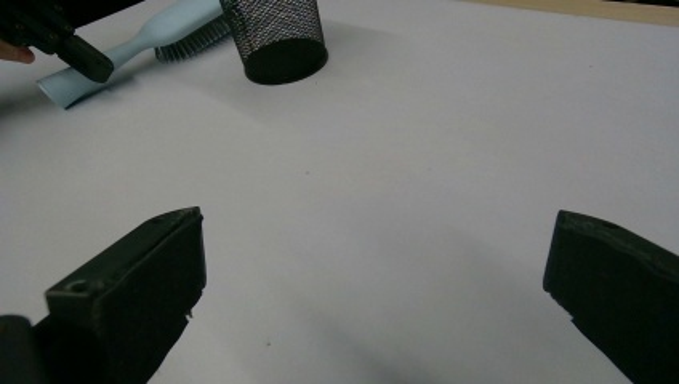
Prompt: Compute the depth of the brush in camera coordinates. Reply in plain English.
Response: Close to 0.364m.

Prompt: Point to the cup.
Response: column 276, row 37

